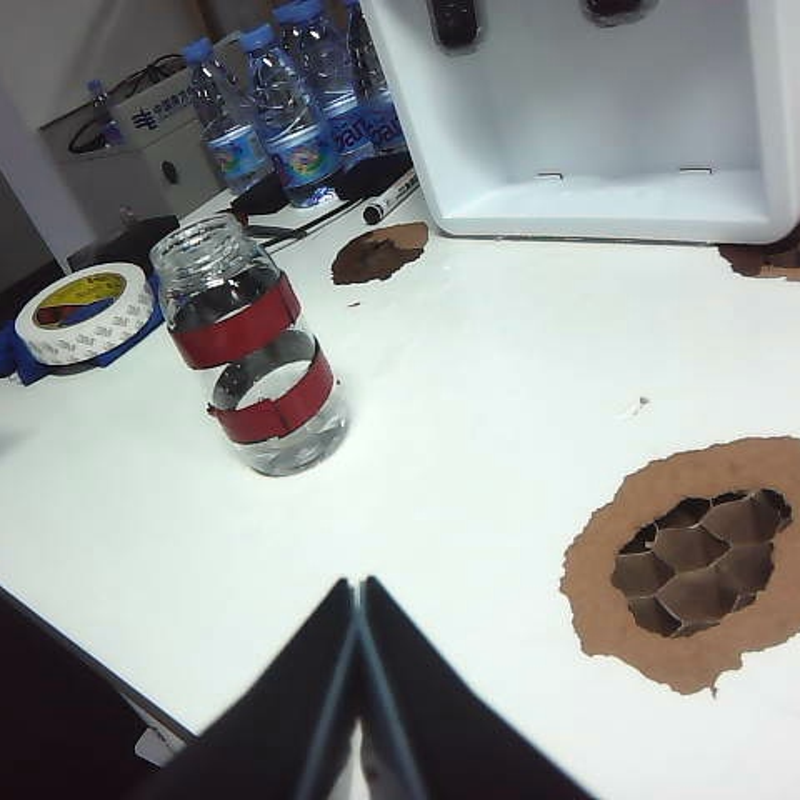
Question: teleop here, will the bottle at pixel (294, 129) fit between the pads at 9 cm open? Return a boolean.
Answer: True

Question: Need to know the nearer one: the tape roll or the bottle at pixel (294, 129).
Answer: The tape roll

